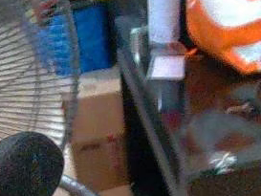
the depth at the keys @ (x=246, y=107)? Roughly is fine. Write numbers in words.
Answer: fifty-five centimetres
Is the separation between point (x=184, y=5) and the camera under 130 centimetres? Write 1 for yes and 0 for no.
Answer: 1
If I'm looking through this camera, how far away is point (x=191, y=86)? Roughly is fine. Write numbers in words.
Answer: sixty-one centimetres
